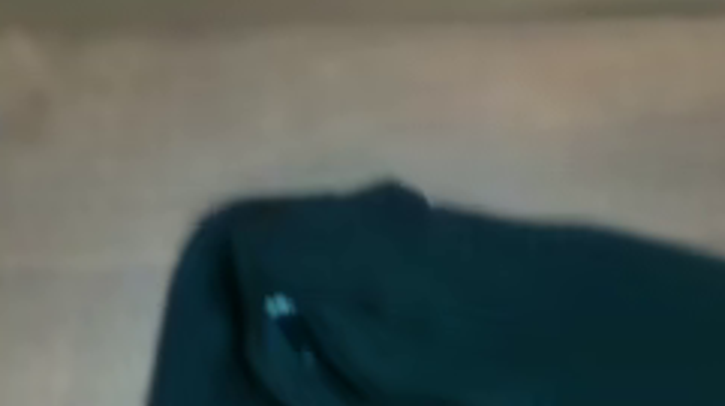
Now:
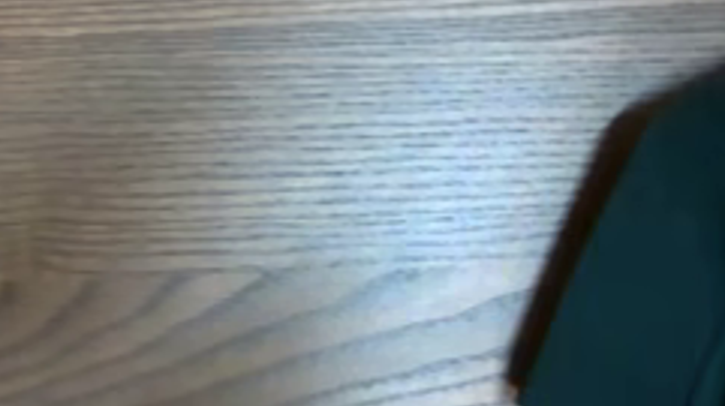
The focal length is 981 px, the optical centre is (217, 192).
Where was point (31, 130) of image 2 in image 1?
[68, 323]
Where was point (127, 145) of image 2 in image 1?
[131, 333]
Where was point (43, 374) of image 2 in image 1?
out of view
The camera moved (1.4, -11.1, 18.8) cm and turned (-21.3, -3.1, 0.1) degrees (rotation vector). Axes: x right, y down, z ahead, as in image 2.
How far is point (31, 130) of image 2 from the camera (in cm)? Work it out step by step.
In image 1: (68, 323)
Lens distortion: small
With the camera's turn undone = (68, 323) rotated by (21.3, 3.1, -0.1) degrees = (120, -47)
Disparity in y = -47 - 130 = -177 px
Pixels from centre = -47 - 192 = -239 px
Depth = (focal length * move down - pixels from centre * move ahead) / disparity = (981 * (-11.1) - (-239) * 18.8) / (-177) = (-10889.1 - (-4493.2)) / (-177) = -6395.9 / (-177) = 36.1 cm
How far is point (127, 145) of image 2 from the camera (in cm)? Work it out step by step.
In image 1: (131, 333)
Lens distortion: small
With the camera's turn undone = (131, 333) rotated by (21.3, 3.1, -0.1) degrees = (184, -37)
Disparity in y = -37 - 145 = -182 px
Pixels from centre = -37 - 192 = -229 px
Depth = (focal length * move down - pixels from centre * move ahead) / disparity = (981 * (-11.1) - (-229) * 18.8) / (-182) = (-10889.1 - (-4305.2)) / (-182) = -6583.9 / (-182) = 36.2 cm
